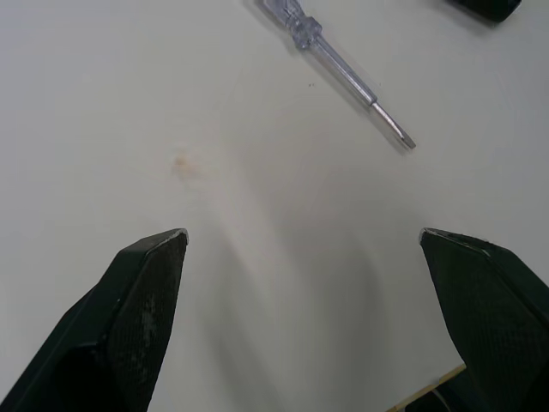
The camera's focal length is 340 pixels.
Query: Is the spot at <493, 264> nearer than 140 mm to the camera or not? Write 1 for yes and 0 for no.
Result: 1
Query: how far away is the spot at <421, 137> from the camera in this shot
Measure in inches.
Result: Around 5.6 in
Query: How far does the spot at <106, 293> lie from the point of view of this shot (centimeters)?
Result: Around 6.2 cm
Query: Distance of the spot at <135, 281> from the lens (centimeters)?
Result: Around 6.5 cm
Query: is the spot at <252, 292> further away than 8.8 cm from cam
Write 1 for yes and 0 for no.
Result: 1
